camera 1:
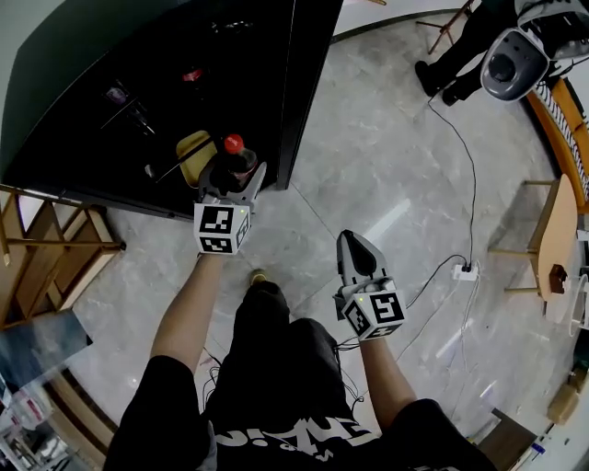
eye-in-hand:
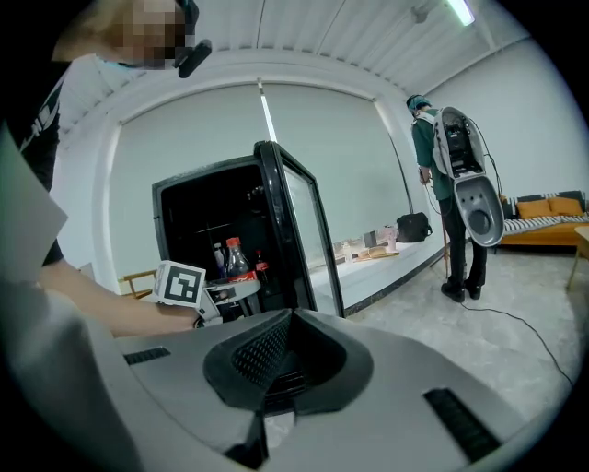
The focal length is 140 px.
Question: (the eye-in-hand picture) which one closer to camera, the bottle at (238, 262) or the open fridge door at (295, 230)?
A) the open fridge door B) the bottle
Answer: B)

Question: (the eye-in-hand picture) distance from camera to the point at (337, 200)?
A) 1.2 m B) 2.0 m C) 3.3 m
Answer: A)

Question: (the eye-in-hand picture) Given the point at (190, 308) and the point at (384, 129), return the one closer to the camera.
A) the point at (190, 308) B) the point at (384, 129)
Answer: A)

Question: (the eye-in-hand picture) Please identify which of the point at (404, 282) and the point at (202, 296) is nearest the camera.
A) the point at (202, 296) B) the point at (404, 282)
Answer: A)

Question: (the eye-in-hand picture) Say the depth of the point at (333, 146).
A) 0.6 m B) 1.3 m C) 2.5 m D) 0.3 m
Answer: B)

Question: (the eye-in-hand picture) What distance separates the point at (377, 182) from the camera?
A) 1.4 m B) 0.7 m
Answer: A)

